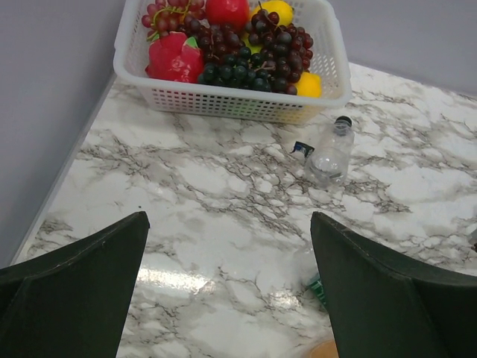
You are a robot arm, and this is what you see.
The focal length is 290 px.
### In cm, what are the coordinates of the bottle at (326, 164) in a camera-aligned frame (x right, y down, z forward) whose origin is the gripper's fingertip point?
(13.3, -4.5, 27.8)

